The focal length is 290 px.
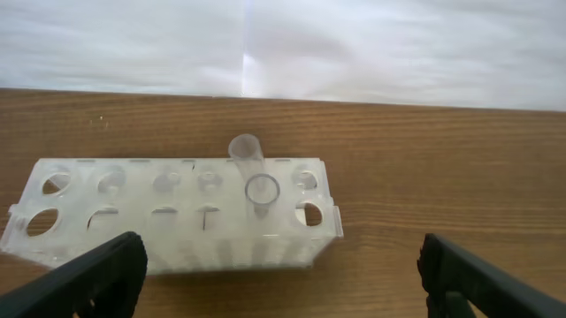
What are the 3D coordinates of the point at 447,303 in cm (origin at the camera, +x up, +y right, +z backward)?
(-4.1, 4.8, -8.3)

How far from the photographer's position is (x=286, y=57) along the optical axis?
30.1 cm

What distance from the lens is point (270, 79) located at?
32.5 centimetres

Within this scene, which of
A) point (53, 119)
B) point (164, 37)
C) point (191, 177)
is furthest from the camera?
point (53, 119)

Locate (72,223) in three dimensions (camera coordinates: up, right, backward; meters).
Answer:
(-0.035, -0.120, -0.165)

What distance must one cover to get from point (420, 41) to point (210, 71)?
21.9 cm

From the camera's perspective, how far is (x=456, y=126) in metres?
0.364

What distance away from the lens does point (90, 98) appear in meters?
0.316

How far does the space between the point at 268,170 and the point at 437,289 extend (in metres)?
0.125

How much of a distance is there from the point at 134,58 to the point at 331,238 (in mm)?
260

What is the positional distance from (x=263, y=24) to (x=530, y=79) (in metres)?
0.327

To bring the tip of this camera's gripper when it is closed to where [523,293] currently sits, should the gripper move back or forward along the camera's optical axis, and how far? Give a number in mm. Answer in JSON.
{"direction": "back", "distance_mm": 38}

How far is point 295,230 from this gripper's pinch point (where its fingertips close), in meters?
0.080

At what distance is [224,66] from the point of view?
0.306 meters

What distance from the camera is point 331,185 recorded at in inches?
11.69

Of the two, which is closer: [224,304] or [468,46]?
[224,304]

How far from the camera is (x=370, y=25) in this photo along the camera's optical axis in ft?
0.903

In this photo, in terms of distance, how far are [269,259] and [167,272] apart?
0.083m

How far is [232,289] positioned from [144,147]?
0.164m

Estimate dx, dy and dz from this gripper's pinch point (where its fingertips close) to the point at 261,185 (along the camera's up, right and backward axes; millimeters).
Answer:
(15, -13, -89)

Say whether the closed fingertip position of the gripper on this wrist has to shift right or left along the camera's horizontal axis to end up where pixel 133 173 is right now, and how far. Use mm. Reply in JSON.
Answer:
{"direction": "left", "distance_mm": 93}

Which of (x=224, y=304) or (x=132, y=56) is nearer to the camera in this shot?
(x=224, y=304)

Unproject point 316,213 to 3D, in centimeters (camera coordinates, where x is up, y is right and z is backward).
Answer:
(-3.4, 2.3, -19.1)

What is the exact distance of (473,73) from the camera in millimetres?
333

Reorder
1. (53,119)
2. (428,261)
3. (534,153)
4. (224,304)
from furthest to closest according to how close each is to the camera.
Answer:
(534,153)
(53,119)
(224,304)
(428,261)

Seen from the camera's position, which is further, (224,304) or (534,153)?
(534,153)

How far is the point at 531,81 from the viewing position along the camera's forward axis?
35.0 cm
